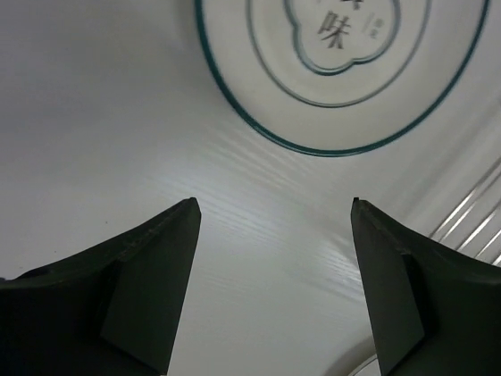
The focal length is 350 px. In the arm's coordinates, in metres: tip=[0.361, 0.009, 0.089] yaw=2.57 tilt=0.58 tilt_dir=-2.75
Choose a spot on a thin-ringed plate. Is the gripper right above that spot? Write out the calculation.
Thin-ringed plate: at (336, 45)
Going straight down, the gripper lands at: (233, 146)
Error right in the picture ≈ 0.065 m
Error up in the picture ≈ 0.057 m
Picture right, in the arm's axes = (cos(yaw), sin(yaw)) = (cos(2.57), sin(2.57)) = (-0.841, 0.541)
Picture up, in the arm's axes = (-sin(yaw), cos(yaw)) = (-0.541, -0.841)
Move = error right * picture right + error up * picture up = 0.065 * (-0.841, 0.541) + 0.057 * (-0.541, -0.841) = (-0.086, -0.013) m
Target = tip + move = (0.361, 0.009) + (-0.086, -0.013) = (0.275, -0.004) m
Distance to move = sqrt((-0.086)^2 + (-0.013)^2) = 0.087 m
Lined up (within 0.02 m)? 0.087 >= 0.02, so no
